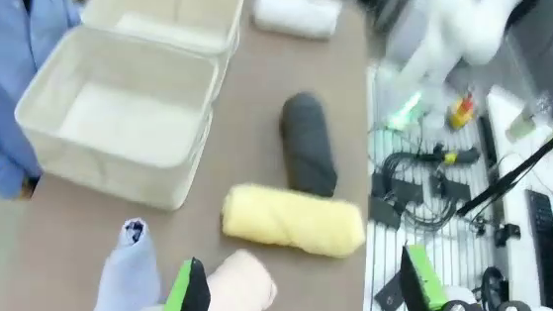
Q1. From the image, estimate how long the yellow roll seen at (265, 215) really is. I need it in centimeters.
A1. 22.9

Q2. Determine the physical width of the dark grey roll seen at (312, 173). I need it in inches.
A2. 3.4

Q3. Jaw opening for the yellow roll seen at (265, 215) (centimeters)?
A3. 8.4

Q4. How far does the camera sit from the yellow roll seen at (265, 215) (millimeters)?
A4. 535

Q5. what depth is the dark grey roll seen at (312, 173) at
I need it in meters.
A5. 0.597

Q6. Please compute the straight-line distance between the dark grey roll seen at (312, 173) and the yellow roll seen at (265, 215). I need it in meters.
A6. 0.116

